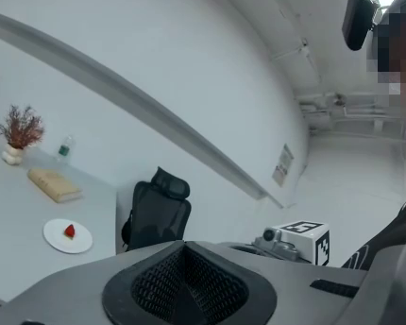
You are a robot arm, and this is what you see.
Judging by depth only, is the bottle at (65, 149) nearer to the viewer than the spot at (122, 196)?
yes
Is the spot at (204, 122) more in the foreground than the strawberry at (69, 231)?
no
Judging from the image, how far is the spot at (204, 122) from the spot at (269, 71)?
48.7 inches
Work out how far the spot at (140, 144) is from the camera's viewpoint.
40.4 inches
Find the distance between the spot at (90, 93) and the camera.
30.6 inches
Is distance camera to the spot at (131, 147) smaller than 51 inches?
yes
